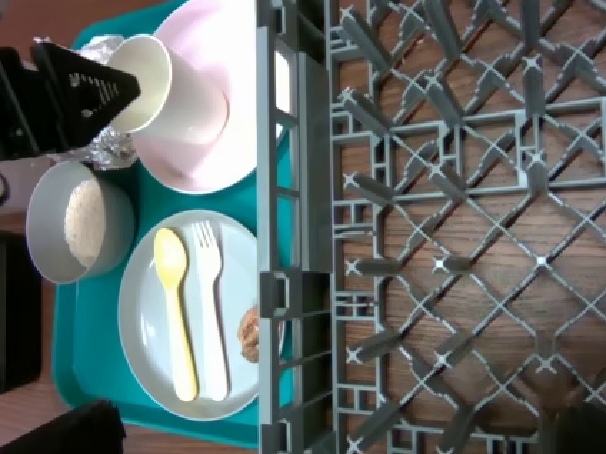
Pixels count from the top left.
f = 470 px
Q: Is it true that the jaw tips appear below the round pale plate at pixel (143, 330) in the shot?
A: Yes.
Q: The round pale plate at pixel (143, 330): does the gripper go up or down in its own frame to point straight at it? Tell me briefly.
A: Move down.
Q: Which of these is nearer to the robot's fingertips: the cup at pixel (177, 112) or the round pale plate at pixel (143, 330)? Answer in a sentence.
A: Between the cup at pixel (177, 112) and the round pale plate at pixel (143, 330), the end effector is closest to the cup.
